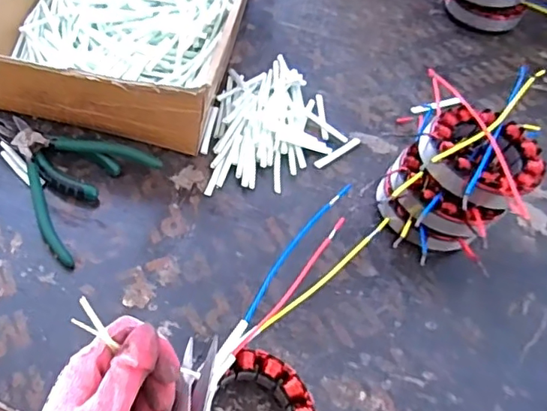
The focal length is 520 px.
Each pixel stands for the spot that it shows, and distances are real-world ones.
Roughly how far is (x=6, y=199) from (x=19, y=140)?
57 mm

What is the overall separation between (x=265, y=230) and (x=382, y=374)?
14.3 cm

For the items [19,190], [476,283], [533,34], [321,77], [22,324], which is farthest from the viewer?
[533,34]

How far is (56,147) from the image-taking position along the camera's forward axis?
17.76 inches

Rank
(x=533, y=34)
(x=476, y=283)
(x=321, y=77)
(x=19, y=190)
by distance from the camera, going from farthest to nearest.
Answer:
1. (x=533, y=34)
2. (x=321, y=77)
3. (x=476, y=283)
4. (x=19, y=190)

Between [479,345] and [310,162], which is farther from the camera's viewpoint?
[310,162]

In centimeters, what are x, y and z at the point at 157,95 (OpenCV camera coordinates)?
(-10.0, -9.4, 42.8)

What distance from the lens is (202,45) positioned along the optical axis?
0.545 m

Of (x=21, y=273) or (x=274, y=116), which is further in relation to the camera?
(x=274, y=116)

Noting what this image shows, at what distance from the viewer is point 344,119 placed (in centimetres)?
56.6

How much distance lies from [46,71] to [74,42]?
0.110 m

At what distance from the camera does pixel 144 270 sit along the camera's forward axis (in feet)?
1.404

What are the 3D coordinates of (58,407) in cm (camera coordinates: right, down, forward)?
(-12.8, 12.0, 29.7)

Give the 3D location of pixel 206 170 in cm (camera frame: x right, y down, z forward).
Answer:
(-6.6, -3.4, 49.5)

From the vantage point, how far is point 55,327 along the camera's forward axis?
38.8 cm

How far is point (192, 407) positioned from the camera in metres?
0.333

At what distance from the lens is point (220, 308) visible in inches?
16.87

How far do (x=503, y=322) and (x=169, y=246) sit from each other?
274 millimetres

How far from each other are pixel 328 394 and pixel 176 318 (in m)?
0.123

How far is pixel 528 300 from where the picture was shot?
489 millimetres

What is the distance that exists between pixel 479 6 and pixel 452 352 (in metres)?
0.431

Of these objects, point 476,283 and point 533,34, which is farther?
point 533,34

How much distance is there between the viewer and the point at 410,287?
473mm
